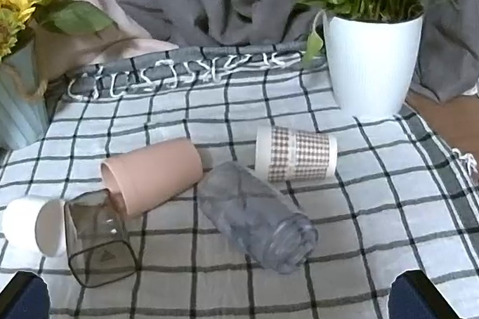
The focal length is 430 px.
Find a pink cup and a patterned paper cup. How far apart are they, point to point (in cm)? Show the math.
Pink cup: pixel (151, 175), depth ≈ 47.8 cm
Patterned paper cup: pixel (288, 153), depth ≈ 48.1 cm
Gap in the image plane ≈ 15.5 cm
Depth gap = 48.1 - 47.8 = 0.3 cm
Distance = √(gap in the image plane² + depth gap²) = √(15.5² + 0.3²) = 15.5 cm
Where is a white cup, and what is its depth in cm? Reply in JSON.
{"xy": [30, 223], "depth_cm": 43.0}
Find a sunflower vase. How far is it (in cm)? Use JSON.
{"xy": [10, 105], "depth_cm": 60.6}
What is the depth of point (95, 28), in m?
0.635
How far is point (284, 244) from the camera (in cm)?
40.4
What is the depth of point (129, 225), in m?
0.495
